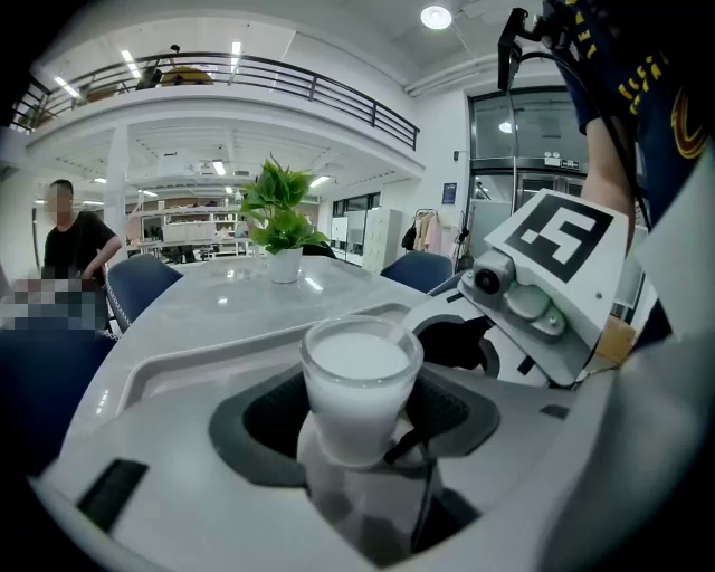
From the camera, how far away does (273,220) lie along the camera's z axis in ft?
1.250

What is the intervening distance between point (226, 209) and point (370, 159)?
2.671m

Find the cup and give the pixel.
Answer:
(359, 380)

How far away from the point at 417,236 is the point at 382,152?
69.92 inches

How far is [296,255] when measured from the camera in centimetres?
44.6

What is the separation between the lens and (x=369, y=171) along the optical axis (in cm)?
414.9

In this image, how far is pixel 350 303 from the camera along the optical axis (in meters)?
0.369

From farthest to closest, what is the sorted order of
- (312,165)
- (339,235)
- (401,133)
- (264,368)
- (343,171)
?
(339,235)
(343,171)
(312,165)
(401,133)
(264,368)

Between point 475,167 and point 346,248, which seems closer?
point 475,167

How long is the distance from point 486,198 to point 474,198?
0.270 m

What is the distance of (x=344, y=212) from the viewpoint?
5728 millimetres

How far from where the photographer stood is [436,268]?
78.6 cm

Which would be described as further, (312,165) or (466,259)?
(312,165)

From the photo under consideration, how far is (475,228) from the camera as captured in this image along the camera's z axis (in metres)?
3.092

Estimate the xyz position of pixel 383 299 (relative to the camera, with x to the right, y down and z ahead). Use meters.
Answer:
(0.062, 0.045, 0.410)

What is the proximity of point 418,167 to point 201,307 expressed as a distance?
4.448 m

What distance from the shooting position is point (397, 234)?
4237 millimetres

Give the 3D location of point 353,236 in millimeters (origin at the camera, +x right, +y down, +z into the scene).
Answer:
(-165, -1576, 5715)
